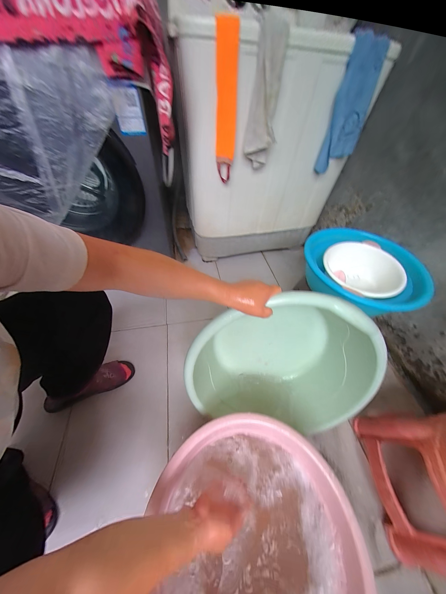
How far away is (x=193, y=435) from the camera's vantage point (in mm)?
437

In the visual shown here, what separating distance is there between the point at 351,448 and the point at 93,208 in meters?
1.183

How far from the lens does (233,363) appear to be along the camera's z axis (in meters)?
0.646

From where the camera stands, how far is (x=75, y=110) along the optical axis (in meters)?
0.454

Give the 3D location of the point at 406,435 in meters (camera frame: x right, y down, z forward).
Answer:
(0.449, 0.338, 0.459)

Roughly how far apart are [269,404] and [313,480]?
0.658ft

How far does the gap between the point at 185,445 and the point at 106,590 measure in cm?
20.6

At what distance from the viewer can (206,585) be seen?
361 mm

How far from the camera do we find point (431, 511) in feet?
1.569

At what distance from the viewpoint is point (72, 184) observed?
545 mm

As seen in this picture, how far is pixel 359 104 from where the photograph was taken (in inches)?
24.19

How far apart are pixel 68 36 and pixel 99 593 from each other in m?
0.906

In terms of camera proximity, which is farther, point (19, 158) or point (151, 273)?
point (19, 158)

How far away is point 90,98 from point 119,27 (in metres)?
0.143

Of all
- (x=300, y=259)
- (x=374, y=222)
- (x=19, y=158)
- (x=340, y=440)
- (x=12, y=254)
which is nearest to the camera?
(x=12, y=254)

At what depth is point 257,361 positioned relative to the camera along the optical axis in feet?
2.103

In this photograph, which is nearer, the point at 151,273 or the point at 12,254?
the point at 12,254

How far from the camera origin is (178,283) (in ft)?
1.088

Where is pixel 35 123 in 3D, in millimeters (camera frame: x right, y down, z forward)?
(-443, -410, 443)

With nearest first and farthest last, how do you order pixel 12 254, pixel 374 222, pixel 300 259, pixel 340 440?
pixel 12 254, pixel 340 440, pixel 374 222, pixel 300 259

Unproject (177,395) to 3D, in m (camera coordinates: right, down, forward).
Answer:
(-0.158, 0.341, 0.647)

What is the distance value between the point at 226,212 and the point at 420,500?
1117 millimetres
